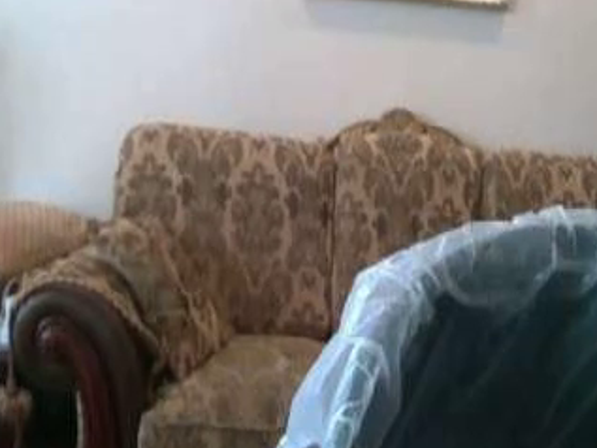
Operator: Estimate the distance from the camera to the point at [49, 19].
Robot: 232 centimetres
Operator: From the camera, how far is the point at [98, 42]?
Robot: 233 centimetres
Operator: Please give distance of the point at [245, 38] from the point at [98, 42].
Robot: 55 centimetres
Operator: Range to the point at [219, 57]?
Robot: 236 centimetres
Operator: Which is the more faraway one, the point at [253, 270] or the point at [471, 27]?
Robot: The point at [471, 27]
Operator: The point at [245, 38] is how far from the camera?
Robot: 236 centimetres
